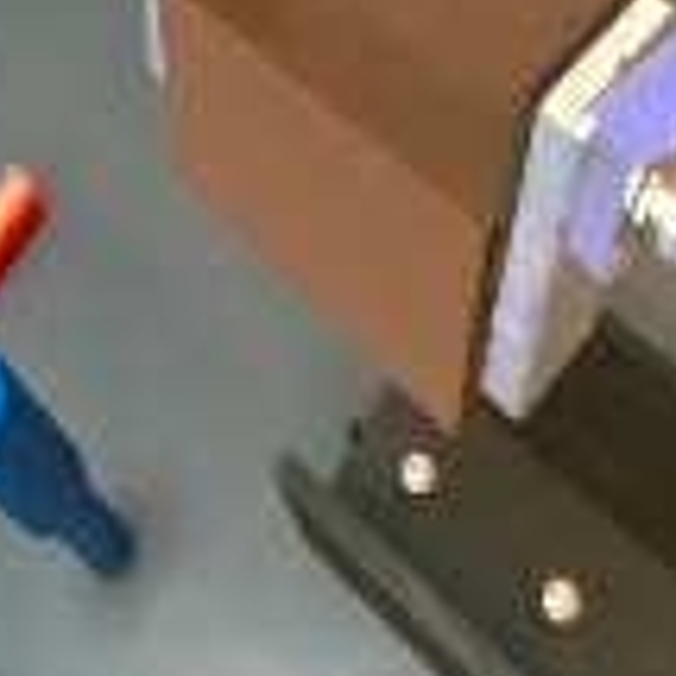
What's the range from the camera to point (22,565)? 32.4 cm
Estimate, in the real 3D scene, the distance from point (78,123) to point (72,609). 14.4 cm
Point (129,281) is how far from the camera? 35.4 cm
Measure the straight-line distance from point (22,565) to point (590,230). 25.6 cm
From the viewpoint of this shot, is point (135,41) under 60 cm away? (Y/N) Y
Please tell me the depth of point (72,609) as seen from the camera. 31.7 cm
